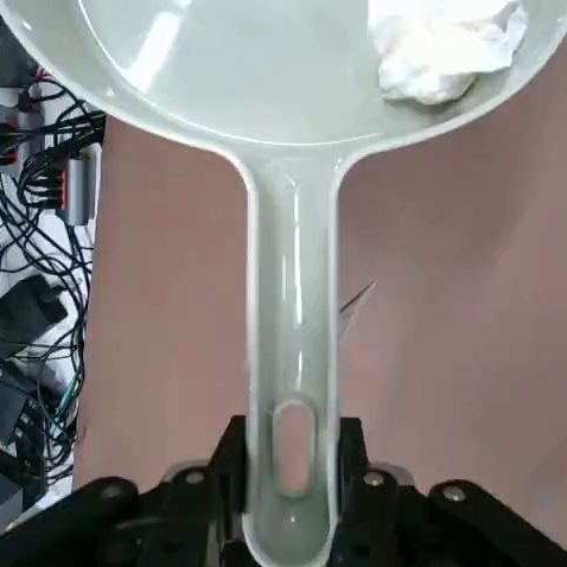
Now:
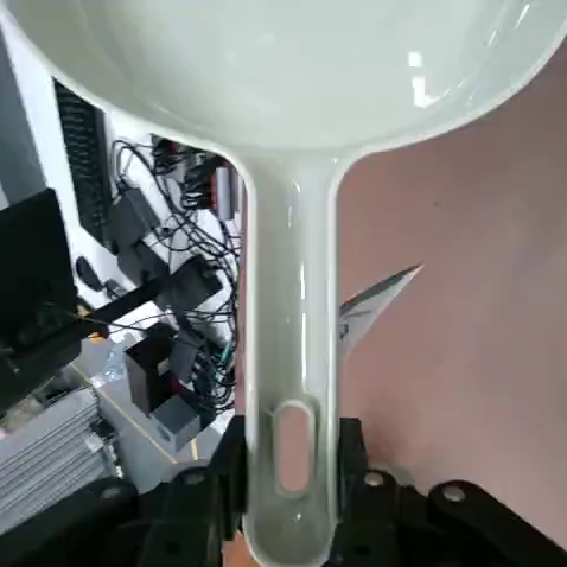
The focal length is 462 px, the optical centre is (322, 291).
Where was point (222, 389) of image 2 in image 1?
[57, 448]
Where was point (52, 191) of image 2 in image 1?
out of view
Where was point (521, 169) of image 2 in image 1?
[406, 151]
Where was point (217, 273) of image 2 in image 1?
[61, 296]
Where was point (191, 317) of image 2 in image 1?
[20, 357]
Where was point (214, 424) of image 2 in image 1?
[43, 500]
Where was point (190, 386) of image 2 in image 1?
[11, 449]
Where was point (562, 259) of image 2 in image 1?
[447, 244]
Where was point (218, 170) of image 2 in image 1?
[71, 162]
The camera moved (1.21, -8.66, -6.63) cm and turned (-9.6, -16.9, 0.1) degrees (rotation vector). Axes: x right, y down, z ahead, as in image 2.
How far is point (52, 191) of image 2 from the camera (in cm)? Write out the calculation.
Match in image 1: out of view, so can't triangulate
Depth by eye ≈ 81.4 cm
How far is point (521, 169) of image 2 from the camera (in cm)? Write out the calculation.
Match in image 1: (406, 151)
Lens distortion: small
With the camera's turn undone = (406, 151) rotated by (9.6, 16.9, -0.1) degrees = (572, 39)
Parallax in y = 39 − 169 = -130 px
Pixels from centre = 39 − 291 = -252 px
Depth = (focal length × move down − pixels from centre × move ahead) ÷ parallax = (462 × (-8.66) − (-252) × (-6.63)) ÷ (-130) = (-4000.92 − 1670.76) ÷ (-130) = -5671.68 ÷ (-130) = 43.6 cm
